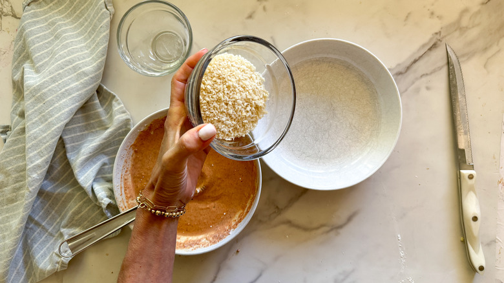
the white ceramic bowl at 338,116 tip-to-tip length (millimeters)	211
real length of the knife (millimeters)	332
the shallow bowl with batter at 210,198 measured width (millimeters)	207
